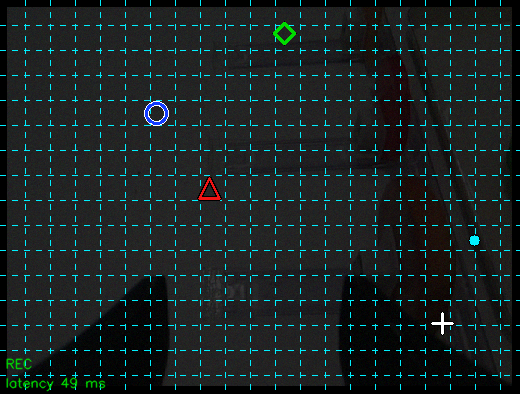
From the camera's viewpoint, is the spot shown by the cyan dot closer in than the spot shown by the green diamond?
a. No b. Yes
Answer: b
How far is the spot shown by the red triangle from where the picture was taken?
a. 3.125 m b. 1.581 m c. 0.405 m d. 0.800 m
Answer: c
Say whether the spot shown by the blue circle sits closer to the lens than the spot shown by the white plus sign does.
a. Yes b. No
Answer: b
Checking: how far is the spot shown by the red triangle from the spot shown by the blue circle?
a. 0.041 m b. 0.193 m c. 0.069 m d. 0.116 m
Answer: d
